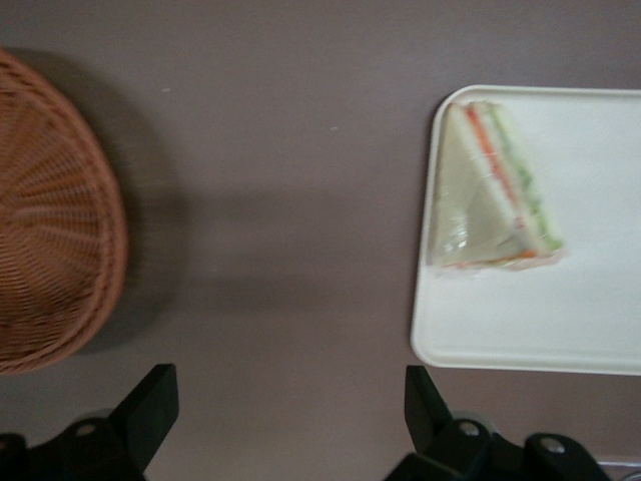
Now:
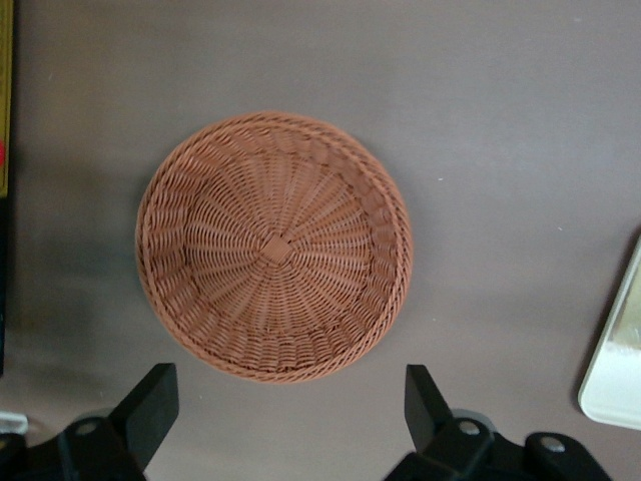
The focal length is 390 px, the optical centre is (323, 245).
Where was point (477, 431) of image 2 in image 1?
on the gripper
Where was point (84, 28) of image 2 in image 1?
out of view
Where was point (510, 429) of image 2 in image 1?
[343, 391]
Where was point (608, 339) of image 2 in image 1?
[426, 262]
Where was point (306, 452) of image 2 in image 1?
hidden
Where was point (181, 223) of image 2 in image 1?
out of view
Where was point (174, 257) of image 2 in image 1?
out of view
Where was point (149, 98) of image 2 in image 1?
out of view
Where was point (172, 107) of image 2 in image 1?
out of view
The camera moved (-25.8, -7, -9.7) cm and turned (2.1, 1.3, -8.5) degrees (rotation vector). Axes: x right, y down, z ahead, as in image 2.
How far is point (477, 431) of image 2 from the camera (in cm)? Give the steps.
Same point in image 1: it moves with the camera, so can't triangulate
Depth ≈ 10.2 cm
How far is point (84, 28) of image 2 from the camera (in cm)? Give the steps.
Same point in image 1: out of view, so can't triangulate
Depth ≈ 41.6 cm
